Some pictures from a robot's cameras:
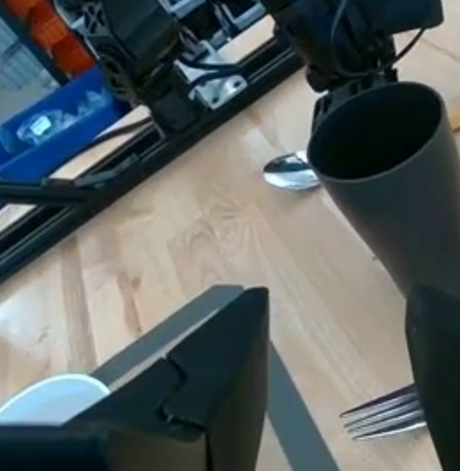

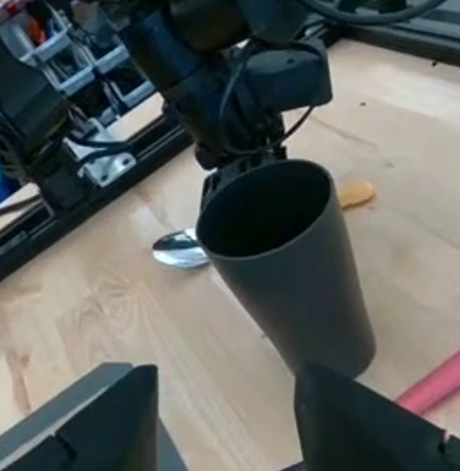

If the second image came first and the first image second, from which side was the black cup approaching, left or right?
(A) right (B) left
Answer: B
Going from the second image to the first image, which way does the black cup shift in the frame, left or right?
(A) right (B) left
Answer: A
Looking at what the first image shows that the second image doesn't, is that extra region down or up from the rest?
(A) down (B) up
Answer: A
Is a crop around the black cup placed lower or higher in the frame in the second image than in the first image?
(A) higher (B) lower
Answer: B
